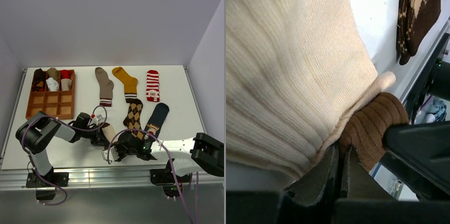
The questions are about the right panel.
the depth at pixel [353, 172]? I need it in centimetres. 9.7cm
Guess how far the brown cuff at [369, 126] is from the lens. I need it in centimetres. 14.9cm
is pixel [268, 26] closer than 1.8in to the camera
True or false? False
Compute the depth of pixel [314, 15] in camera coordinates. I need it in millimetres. 93mm
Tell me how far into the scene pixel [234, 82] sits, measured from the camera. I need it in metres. 0.073m
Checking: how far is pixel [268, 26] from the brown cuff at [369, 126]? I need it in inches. 3.6in
